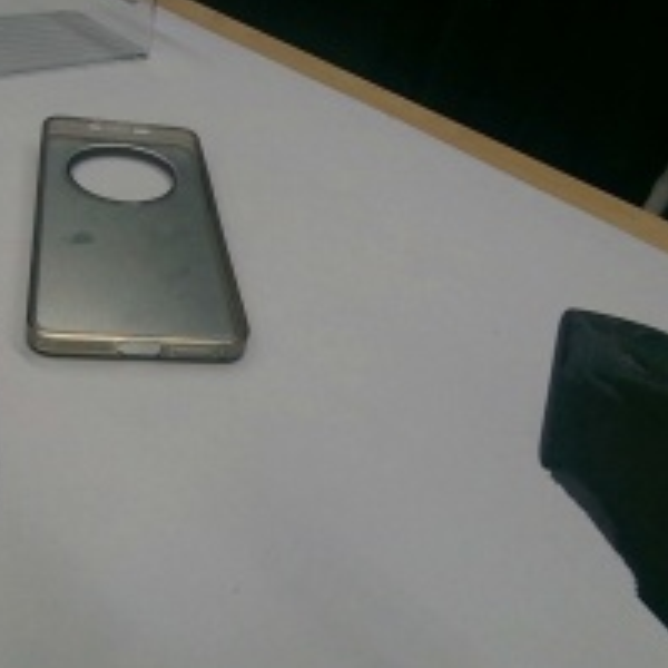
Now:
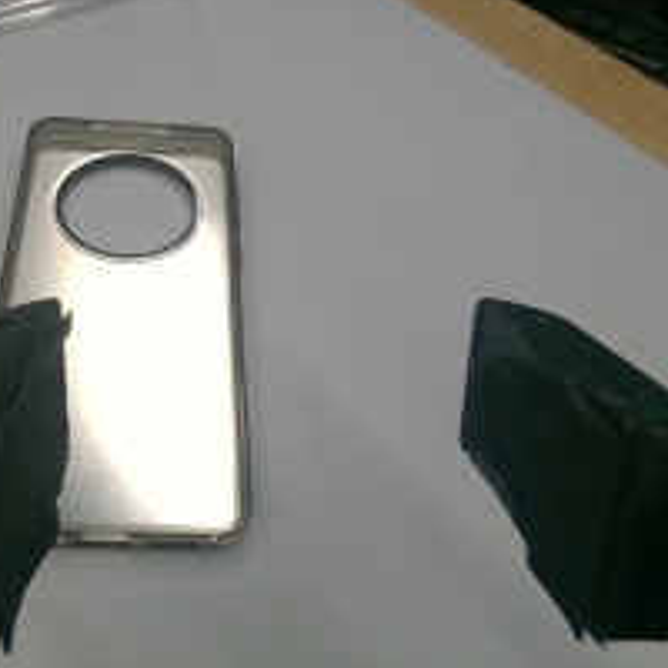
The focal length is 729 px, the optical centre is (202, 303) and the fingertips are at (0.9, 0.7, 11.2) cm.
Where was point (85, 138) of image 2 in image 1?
[85, 134]
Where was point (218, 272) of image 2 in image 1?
[198, 213]
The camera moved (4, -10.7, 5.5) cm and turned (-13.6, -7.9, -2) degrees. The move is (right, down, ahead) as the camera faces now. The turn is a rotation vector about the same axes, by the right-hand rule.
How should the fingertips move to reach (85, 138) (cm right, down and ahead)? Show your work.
Same point in image 1: (85, 134)
Lens distortion: small
With the camera's turn undone = (85, 134) rotated by (13.6, 7.9, 2) degrees = (191, -62)
Shift in y = -62 - 138 = -200 px
Pixels from centre = -62 - 303 = -365 px
Depth = (focal length · move down - pixels from centre · move ahead) / shift = (729 · (-10.7) - (-365) · 5.5) / (-200) = (-7800.3 - (-2007.5)) / (-200) = -5792.8 / (-200) = 29.0 cm
Right of the camera = (x - centre x) · depth / focal length = (85 - 202) · 29.0 / 729 = -4.7 cm
Down from the camera = (y - centre y) · depth / focal length = (138 - 303) · 29.0 / 729 = -6.6 cm
Offset = (right, down, depth) - fingertips = (-4.7, -6.6, 29.0) - (0.9, 0.7, 11.2) = (-5.6, -7.3, 17.8) cm
Between the fingers? no
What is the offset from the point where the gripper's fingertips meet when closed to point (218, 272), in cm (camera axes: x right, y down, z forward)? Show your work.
Same point in image 1: (198, 213)
Lens distortion: small
With the camera's turn undone = (198, 213) rotated by (13.6, 7.9, 2) degrees = (309, 28)
Shift in y = 28 - 272 = -244 px
Pixels from centre = 28 - 303 = -275 px
Depth = (focal length · move down - pixels from centre · move ahead) / shift = (729 · (-10.7) - (-275) · 5.5) / (-244) = (-7800.3 - (-1512.5)) / (-244) = -6287.8 / (-244) = 25.8 cm
Right of the camera = (x - centre x) · depth / focal length = (218 - 202) · 25.8 / 729 = 0.6 cm
Down from the camera = (y - centre y) · depth / focal length = (272 - 303) · 25.8 / 729 = -1.1 cm
Offset = (right, down, depth) - fingertips = (0.6, -1.1, 25.8) - (0.9, 0.7, 11.2) = (-0.3, -1.8, 14.6) cm
Between the fingers? no
